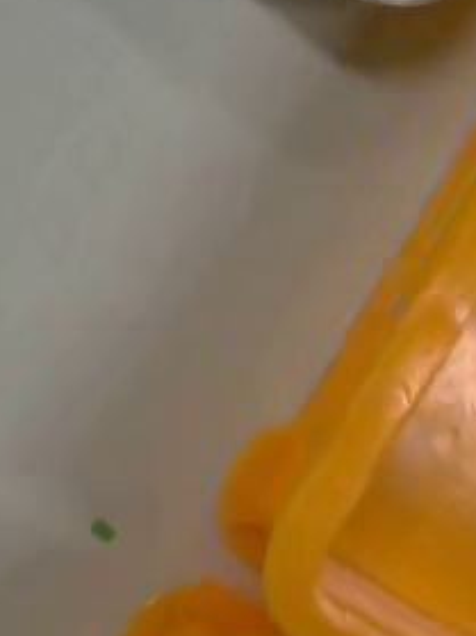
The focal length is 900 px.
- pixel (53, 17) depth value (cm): 26.7
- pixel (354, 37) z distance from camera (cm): 29.4
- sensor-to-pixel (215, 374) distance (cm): 28.7
